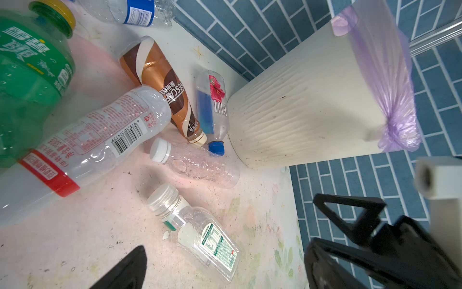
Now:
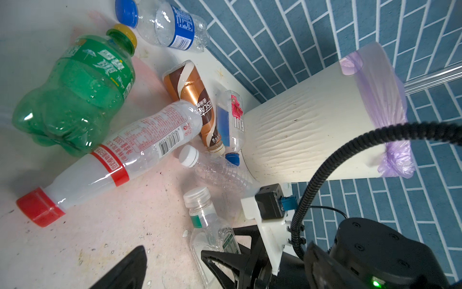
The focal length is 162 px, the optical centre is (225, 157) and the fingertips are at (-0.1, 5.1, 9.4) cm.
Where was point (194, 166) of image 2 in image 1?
[167, 161]
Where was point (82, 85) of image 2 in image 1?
out of view
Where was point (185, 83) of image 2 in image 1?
[145, 64]
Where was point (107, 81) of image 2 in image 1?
[23, 68]
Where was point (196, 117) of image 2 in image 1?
[161, 105]
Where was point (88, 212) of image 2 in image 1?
[35, 229]
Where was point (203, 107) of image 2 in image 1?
[171, 92]
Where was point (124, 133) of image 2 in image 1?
[62, 133]
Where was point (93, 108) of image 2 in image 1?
[7, 104]
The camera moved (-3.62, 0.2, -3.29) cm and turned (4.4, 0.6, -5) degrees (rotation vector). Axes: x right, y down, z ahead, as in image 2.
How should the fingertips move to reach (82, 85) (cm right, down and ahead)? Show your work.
In image 1: out of view, so can't triangulate
Estimated depth ≈ 14.9 cm
Right of the camera ≈ -13.1 cm
Down from the camera ≈ -6.3 cm
From the fingertips = (right, down, depth) - fingertips = (-13.1, -6.3, 14.9) - (-0.1, 5.1, 9.4) = (-13.0, -11.4, 5.5) cm
Between the fingers? no
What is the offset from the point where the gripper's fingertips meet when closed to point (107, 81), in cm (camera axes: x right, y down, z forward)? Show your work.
In image 1: (23, 68)
Lens distortion: small
Corrected for the turn = (23, 68) rotated by (-4.4, -0.6, 5) degrees = (35, 66)
Disparity in x = 35 - 107 = -72 px
Pixels from centre = 35 - 225 = -190 px
Depth = (focal length × move right - pixels from centre × move ahead) / disparity = (162 × (-3.62) - (-190) × (-3.29)) / (-72) = (-586.44 - 625.1) / (-72) = -1211.54 / (-72) = 16.8 cm
Right of the camera ≈ -12.1 cm
Down from the camera ≈ -7.5 cm
From the fingertips = (right, down, depth) - fingertips = (-12.1, -7.5, 16.8) - (-0.1, 5.1, 9.4) = (-12.0, -12.6, 7.4) cm
Between the fingers? no
